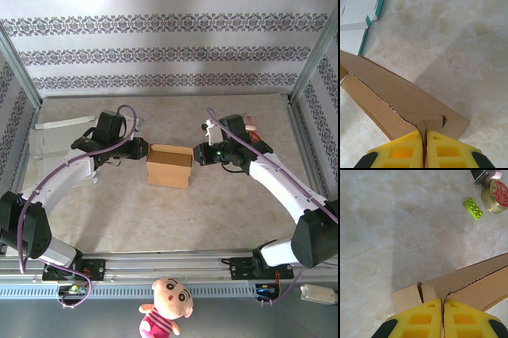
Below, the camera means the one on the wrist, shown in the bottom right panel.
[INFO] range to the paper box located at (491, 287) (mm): 158
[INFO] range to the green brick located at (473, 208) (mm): 390
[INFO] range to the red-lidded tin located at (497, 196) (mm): 410
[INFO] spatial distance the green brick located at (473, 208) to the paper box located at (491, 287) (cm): 28.9
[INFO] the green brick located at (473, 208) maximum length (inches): 2.4
